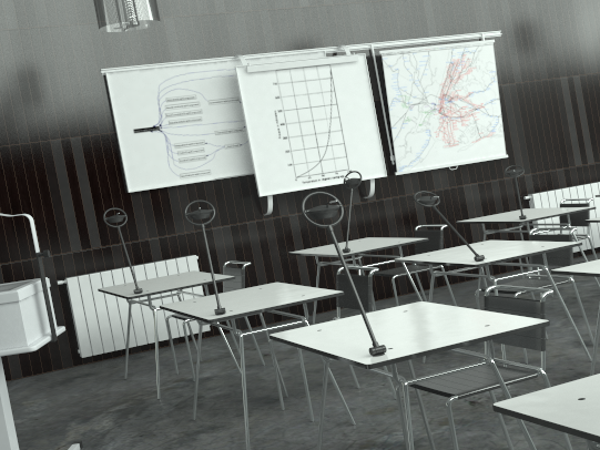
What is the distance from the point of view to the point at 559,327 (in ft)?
20.9

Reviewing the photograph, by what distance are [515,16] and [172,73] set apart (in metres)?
3.47

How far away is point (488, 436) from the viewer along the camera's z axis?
14.2 feet

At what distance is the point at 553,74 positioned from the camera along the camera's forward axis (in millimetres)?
9467

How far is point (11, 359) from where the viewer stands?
7496 mm

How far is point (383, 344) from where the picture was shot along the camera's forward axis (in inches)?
132

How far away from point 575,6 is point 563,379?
18.3 ft

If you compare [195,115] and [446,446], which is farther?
[195,115]

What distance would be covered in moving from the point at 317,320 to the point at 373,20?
2.73m

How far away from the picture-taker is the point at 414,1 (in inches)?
350

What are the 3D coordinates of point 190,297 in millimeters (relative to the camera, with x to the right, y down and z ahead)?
(-882, 582, 7946)

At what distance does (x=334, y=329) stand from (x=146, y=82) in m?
4.57

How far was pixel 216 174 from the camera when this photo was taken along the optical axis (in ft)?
26.5

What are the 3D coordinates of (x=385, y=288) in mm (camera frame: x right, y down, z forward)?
(757, 563, 8722)

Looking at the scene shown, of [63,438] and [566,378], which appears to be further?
[63,438]

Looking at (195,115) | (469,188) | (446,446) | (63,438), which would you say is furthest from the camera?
(469,188)

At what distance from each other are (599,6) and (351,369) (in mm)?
5805

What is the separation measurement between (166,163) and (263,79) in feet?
3.45

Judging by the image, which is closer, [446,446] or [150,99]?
[446,446]

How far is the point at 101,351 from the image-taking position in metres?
7.68

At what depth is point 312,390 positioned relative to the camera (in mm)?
5693

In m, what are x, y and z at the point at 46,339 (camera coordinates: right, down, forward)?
(-1.18, 0.53, 4.60)

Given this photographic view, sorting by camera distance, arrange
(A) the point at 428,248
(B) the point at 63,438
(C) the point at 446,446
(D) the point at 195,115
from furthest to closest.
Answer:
(D) the point at 195,115 > (A) the point at 428,248 > (B) the point at 63,438 > (C) the point at 446,446
